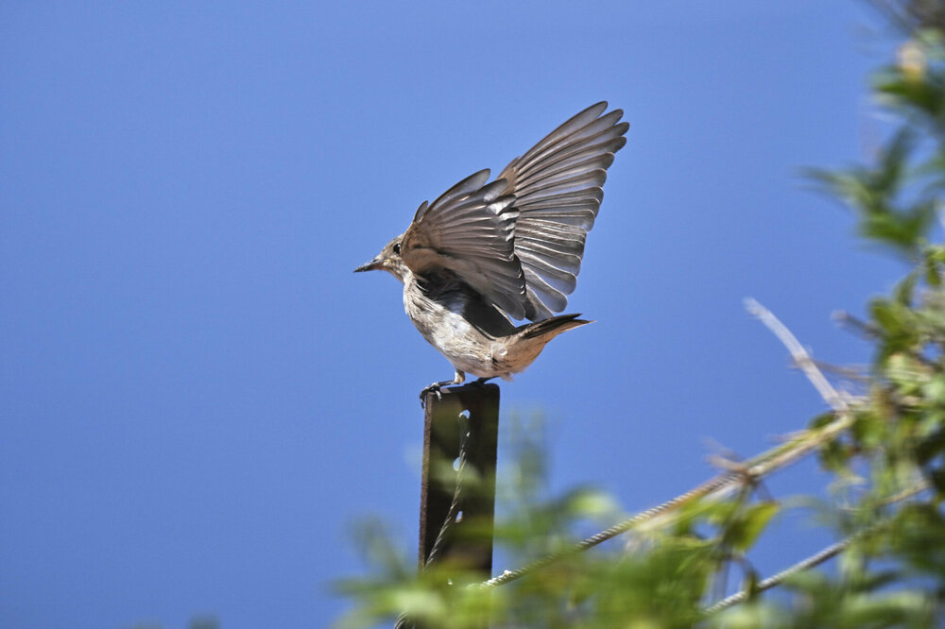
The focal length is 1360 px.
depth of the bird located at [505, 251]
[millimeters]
706
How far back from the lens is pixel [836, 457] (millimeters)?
461
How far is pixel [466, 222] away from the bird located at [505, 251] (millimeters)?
28
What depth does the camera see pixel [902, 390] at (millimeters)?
439
